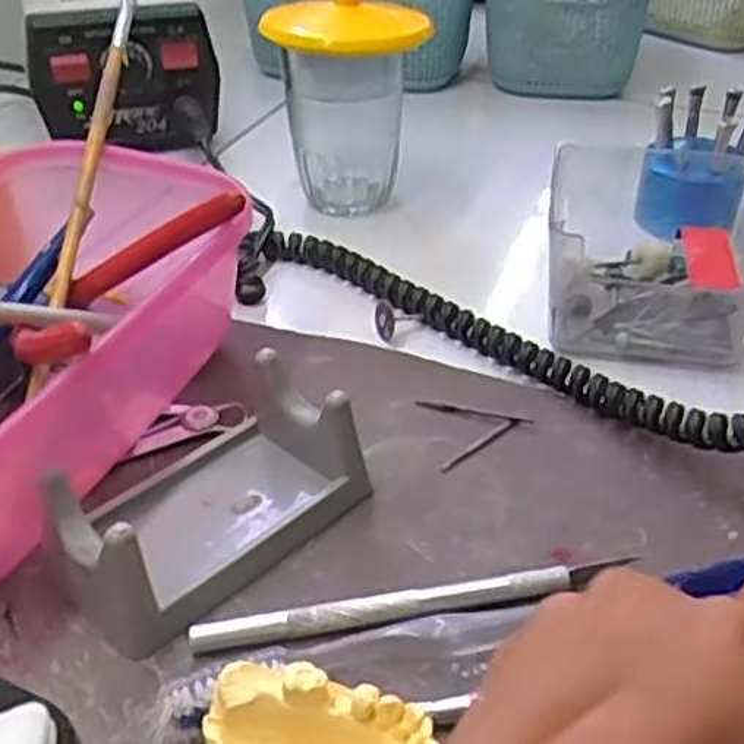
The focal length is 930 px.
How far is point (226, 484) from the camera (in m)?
0.277
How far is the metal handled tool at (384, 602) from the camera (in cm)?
28.0
